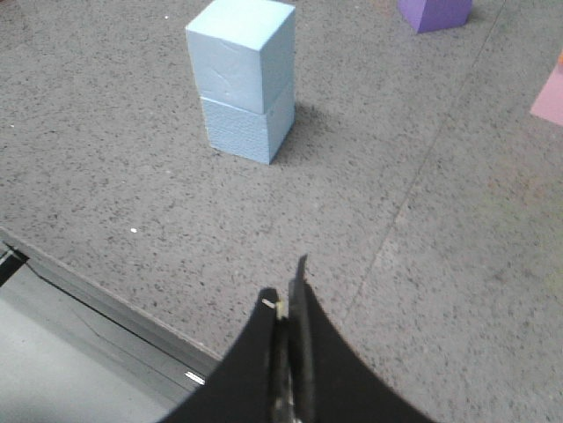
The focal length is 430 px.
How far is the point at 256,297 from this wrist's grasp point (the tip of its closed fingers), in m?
0.200

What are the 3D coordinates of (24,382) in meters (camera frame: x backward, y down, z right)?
(-1.001, 0.416, -0.584)

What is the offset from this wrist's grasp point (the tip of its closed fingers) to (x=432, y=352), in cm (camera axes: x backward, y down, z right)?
(-17.2, 6.8, 9.8)

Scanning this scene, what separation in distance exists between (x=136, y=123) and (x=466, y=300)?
0.325 metres

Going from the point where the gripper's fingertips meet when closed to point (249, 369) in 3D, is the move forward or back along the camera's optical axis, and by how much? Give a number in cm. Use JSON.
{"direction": "back", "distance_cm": 4.0}

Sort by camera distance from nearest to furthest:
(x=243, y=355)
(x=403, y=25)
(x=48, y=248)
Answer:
(x=243, y=355) → (x=48, y=248) → (x=403, y=25)

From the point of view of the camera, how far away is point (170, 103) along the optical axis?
43.4cm

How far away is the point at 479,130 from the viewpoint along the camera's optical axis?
1.339ft

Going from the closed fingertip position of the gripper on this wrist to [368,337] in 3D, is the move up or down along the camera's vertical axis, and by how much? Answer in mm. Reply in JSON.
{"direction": "down", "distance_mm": 60}

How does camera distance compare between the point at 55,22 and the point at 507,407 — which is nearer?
the point at 507,407

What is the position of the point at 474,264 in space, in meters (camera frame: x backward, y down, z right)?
(-0.326, 0.047, 0.146)

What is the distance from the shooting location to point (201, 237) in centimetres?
34.2

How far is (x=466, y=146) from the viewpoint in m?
0.396

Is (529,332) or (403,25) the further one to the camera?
(403,25)

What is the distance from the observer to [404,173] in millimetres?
378

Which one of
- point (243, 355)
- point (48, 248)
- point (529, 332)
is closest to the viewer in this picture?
point (243, 355)

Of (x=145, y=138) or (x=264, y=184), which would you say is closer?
(x=264, y=184)

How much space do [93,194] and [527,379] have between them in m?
0.348

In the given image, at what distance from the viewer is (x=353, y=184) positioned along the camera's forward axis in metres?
0.372

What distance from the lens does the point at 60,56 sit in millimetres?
480

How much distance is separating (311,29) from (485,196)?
0.276m

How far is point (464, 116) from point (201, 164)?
9.99 inches

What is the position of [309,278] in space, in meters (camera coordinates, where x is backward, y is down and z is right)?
(-0.320, 0.057, 0.022)

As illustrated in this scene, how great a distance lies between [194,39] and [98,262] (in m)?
0.180

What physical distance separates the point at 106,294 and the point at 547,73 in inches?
18.66

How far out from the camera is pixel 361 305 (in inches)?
12.11

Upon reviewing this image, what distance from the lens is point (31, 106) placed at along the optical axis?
43.3 cm
